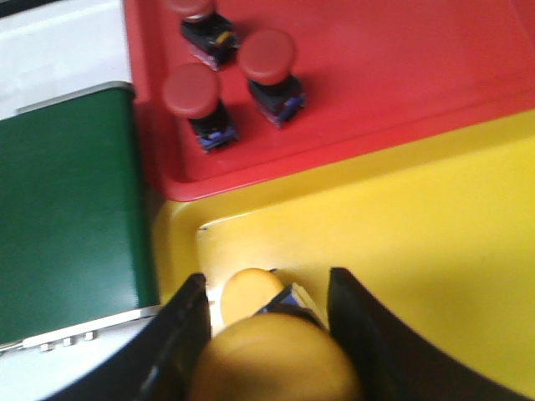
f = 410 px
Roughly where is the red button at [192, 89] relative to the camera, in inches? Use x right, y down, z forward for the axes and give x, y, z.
(-1.8, -2.5, 10.4)

